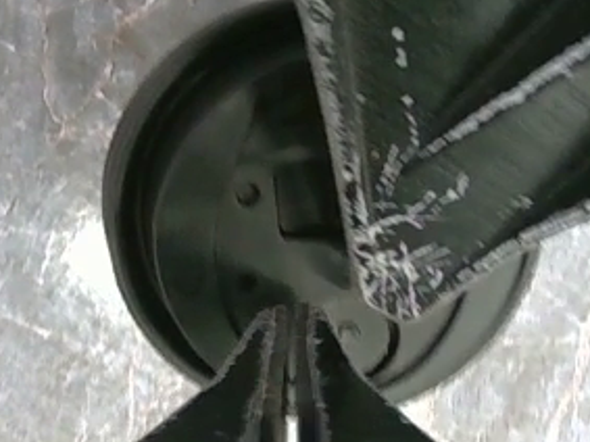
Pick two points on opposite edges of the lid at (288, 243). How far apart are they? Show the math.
Actual size ≈ 8.1 cm
Edge pixels: (138, 89), (428, 386)
Apparent size = √((428 − 138)² + (386 − 89)²) = 415 px
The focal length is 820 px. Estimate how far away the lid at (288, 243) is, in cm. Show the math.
Depth = focal length × actual size / apparent size = 820 × 8.1 / 415 = 16.0 cm
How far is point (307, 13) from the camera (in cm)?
9.7
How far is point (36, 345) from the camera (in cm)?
25.9
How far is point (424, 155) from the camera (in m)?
0.118
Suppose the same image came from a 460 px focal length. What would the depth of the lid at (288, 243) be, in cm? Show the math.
Depth = focal length × actual size / apparent size = 460 × 8.1 / 415 = 9.0 cm
